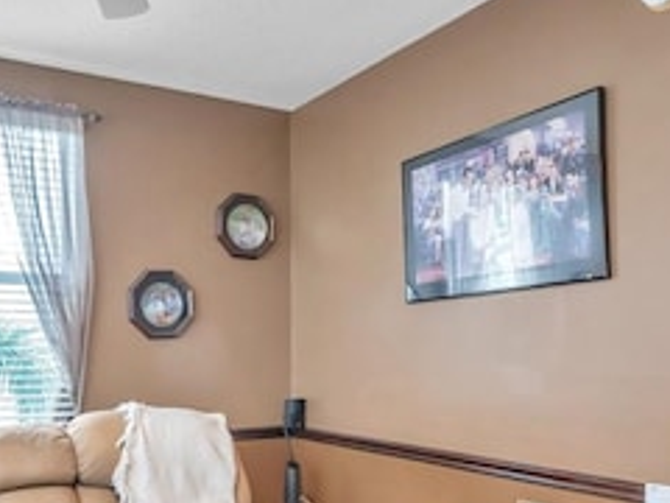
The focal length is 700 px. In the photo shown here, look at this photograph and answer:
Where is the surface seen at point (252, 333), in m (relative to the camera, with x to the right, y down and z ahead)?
(-0.47, 0.46, 3.80)

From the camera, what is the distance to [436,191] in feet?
10.2

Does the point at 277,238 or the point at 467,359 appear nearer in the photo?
the point at 467,359

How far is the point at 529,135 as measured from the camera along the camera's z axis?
2.78 metres

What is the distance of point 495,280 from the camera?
2.84 meters

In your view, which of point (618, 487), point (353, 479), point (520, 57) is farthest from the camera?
point (353, 479)

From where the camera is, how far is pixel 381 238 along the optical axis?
3.43 metres

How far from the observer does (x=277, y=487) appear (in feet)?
12.3

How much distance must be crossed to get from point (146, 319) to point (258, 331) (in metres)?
0.66

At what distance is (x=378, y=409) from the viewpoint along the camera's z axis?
334 centimetres

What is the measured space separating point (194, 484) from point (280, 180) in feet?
6.24

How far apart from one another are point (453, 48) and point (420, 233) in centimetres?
76

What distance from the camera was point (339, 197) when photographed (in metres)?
3.72

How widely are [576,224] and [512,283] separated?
0.32 meters

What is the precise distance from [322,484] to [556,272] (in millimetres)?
1726

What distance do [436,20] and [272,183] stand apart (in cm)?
126

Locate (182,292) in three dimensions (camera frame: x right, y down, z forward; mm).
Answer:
(-807, 220, 3573)

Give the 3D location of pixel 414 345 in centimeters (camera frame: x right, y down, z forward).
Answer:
(32, 43, 319)

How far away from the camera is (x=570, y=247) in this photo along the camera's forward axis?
102 inches

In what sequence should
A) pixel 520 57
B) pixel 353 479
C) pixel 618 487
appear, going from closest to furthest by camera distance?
pixel 618 487
pixel 520 57
pixel 353 479

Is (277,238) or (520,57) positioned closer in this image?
(520,57)

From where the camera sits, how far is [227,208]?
12.4 feet

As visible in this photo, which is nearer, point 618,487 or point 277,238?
point 618,487
